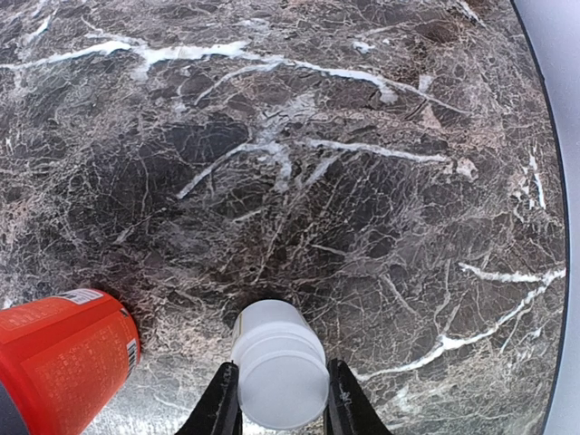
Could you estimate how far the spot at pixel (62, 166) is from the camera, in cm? It's 13.6 centimetres away.
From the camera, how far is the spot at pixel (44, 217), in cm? Maybe 13.4 centimetres.
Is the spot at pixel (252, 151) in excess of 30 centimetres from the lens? No.
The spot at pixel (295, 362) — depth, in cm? 8.4 centimetres, roughly.
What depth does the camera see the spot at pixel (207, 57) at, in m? 0.146 metres, roughly.
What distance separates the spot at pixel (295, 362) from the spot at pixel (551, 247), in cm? Around 20.8 centimetres.
